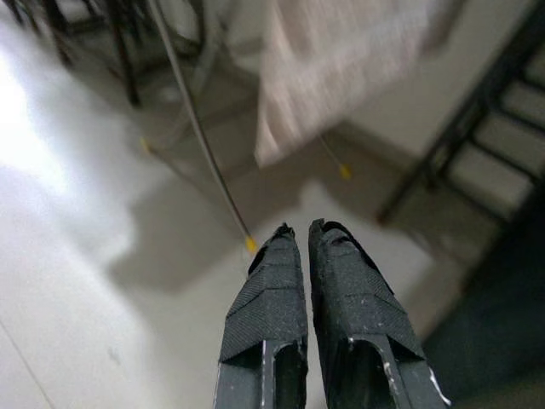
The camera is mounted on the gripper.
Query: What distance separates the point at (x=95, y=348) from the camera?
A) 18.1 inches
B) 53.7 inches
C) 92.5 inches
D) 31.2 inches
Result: D)
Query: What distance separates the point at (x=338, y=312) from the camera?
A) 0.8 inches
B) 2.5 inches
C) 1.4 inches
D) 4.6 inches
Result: B)
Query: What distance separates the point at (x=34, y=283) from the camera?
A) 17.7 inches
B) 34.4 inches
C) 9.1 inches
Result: B)
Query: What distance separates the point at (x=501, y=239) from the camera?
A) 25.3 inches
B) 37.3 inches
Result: B)
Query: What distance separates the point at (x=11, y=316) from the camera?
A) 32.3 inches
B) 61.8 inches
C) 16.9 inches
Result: A)
